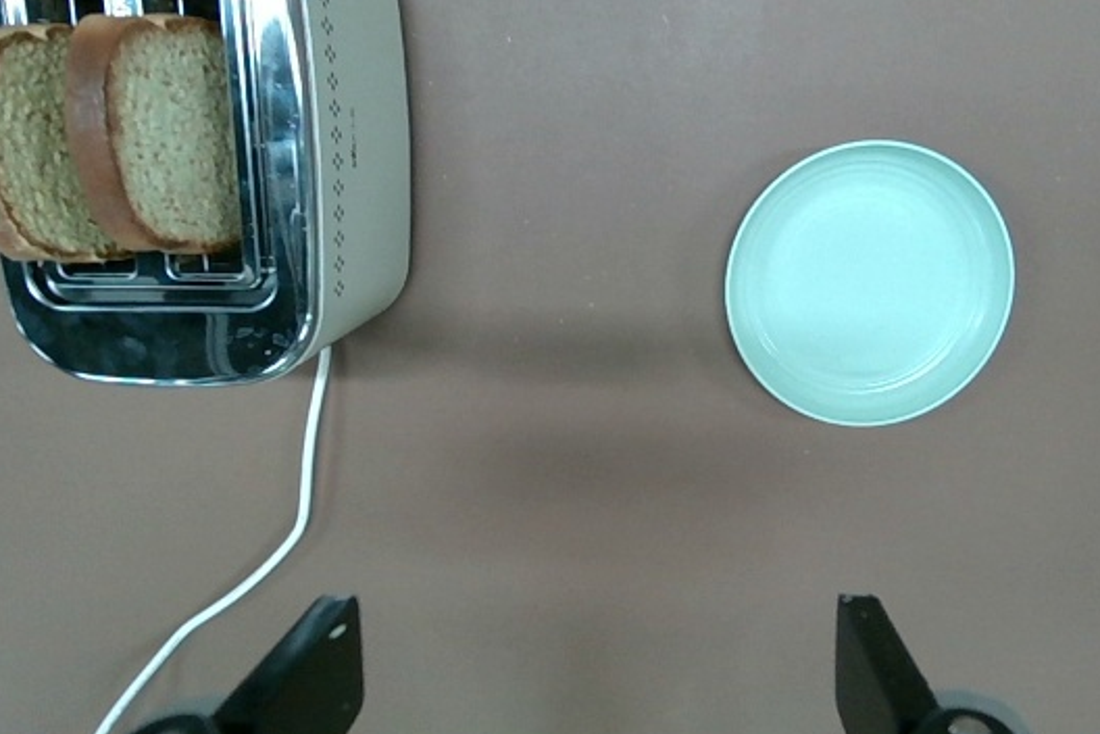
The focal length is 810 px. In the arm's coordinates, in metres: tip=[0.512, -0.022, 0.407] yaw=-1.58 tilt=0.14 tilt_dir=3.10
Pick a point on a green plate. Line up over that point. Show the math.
Green plate: at (869, 278)
Spot straight below the gripper: (640, 263)
Offset right in the image ≈ 0.161 m
Offset up in the image ≈ -0.013 m
Image right, in the arm's axes = (cos(yaw), sin(yaw)) = (cos(-1.58), sin(-1.58)) = (-0.009, -1.000)
Image up, in the arm's axes = (-sin(yaw), cos(yaw)) = (1.000, -0.009)
Move = offset right × image right + offset up × image up = 0.161 × (-0.009, -1.000) + (-0.013) × (1.000, -0.009) = (-0.014, -0.161) m
New position = tip + move = (0.512, -0.022) + (-0.014, -0.161) = (0.498, -0.183) m
Distance to move = √((-0.014)² + (-0.161)²) = 0.162 m
Lined up already (within 0.02 m)? 0.162 ≥ 0.02, so no
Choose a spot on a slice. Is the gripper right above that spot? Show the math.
Slice: at (148, 80)
Spot straight below the gripper: (640, 263)
Offset right in the image ≈ -0.206 m
Offset up in the image ≈ 0.118 m
Image right, in the arm's axes = (cos(yaw), sin(yaw)) = (cos(-1.58), sin(-1.58)) = (-0.009, -1.000)
Image up, in the arm's axes = (-sin(yaw), cos(yaw)) = (1.000, -0.009)
Move = offset right × image right + offset up × image up = -0.206 × (-0.009, -1.000) + 0.118 × (1.000, -0.009) = (0.120, 0.205) m
New position = tip + move = (0.512, -0.022) + (0.120, 0.205) = (0.632, 0.183) m
Distance to move = √(0.120² + 0.205²) = 0.238 m
Lined up (within 0.02 m)? 0.238 ≥ 0.02, so no
